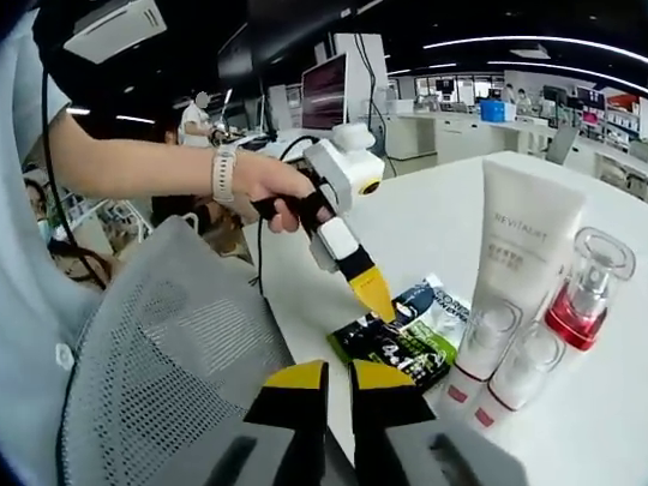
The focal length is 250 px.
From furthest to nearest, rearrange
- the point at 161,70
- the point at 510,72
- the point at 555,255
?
the point at 510,72 > the point at 161,70 > the point at 555,255

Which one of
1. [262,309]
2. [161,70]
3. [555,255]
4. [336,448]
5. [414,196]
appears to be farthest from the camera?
[161,70]

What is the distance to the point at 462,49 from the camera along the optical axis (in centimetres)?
350.2

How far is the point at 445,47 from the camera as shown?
3640 mm

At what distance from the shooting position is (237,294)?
0.975ft

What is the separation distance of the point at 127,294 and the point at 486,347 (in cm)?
24.4

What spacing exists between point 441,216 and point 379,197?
169mm

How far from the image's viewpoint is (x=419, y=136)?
3175 mm

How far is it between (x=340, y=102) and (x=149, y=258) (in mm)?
585

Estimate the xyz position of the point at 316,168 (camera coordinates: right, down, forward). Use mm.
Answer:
(-8, -71, 235)

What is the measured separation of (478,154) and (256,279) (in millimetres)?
2687

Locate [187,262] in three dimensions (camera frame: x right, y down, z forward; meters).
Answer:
(-0.148, 0.020, 0.245)

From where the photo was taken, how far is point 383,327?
0.841 ft

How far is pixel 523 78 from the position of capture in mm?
3060

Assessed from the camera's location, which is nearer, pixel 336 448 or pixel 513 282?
pixel 513 282

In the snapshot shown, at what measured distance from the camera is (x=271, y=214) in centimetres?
26.2

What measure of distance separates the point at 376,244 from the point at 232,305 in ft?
0.80

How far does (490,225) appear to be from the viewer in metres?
0.12

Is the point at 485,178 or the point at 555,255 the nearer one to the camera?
the point at 555,255

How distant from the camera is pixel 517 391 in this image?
0.08 meters

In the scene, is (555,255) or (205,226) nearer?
(555,255)

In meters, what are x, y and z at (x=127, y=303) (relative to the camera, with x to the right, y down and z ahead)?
(-0.153, 0.045, 0.148)

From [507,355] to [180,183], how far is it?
316 millimetres
